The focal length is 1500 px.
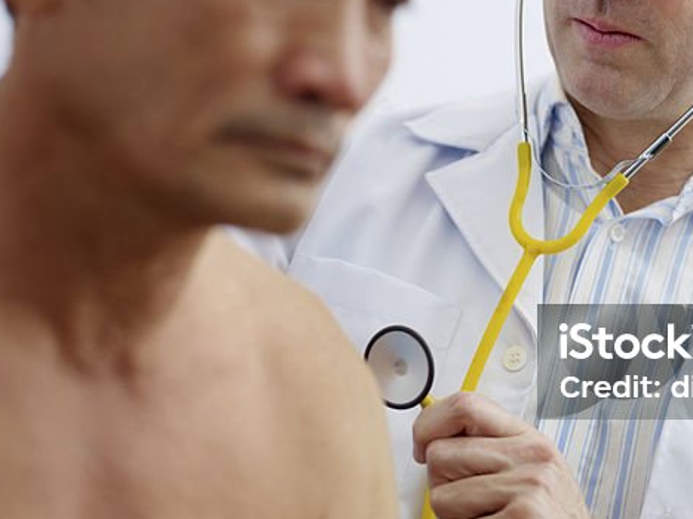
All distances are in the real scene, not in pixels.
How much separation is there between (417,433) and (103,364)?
39cm

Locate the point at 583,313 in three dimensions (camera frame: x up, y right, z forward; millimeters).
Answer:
(-52, 227, 1429)

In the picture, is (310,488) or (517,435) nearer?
(310,488)

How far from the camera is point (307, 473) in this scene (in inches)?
34.2

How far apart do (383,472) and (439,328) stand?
47 centimetres

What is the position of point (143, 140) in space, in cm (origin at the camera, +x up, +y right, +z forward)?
(6, -9, 70)

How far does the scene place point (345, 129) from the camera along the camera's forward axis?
704 mm

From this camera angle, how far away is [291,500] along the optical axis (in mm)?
858

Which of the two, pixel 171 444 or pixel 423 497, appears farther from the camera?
pixel 423 497

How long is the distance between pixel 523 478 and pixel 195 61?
55 cm

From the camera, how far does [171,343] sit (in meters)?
0.83

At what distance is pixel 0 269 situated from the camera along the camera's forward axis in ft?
2.51

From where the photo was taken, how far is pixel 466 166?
148 cm

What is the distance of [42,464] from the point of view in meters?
0.76

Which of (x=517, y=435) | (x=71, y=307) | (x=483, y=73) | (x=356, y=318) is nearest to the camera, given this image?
(x=71, y=307)

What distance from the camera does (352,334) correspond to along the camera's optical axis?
53.8 inches

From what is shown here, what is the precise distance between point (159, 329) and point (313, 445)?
4.8 inches

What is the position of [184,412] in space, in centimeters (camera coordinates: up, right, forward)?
(-8, -9, 82)

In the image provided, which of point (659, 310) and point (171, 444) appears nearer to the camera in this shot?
point (171, 444)

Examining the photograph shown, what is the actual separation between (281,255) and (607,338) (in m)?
0.32

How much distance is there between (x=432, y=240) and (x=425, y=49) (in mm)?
641

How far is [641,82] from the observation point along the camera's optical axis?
4.42 ft

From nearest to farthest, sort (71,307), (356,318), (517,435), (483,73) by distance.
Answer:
(71,307), (517,435), (356,318), (483,73)
